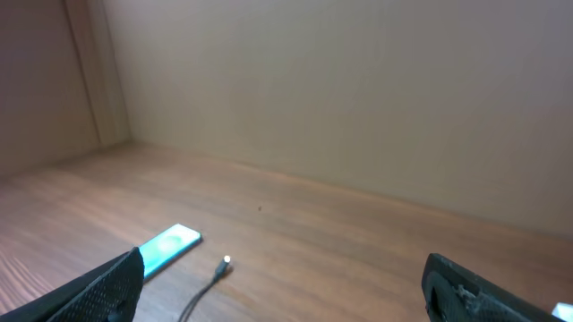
Prompt: Say which is more distant from the camera: the point at (75, 180) or the point at (114, 121).
Response: It would be the point at (114, 121).

Prompt: Say which is more distant from the camera: the point at (539, 275) or the point at (255, 183).
Response: It would be the point at (255, 183).

Prompt: Say which is more distant from the camera: the point at (455, 299) or the point at (313, 72).
Response: It would be the point at (313, 72).

Prompt: The point at (539, 275) from the point at (75, 180), distance?
Response: About 97.2 cm, straight-line.

Prompt: Quick one: depth of the point at (512, 136)?
Response: I'd say 49.0 cm.

Prompt: Find the real distance, not the image one, between the point at (255, 183) and the point at (455, 299).
Response: Just about 64.7 cm.

Prompt: What's the distance between the point at (114, 121) and the point at (313, 72)?
Response: About 73.5 cm apart.

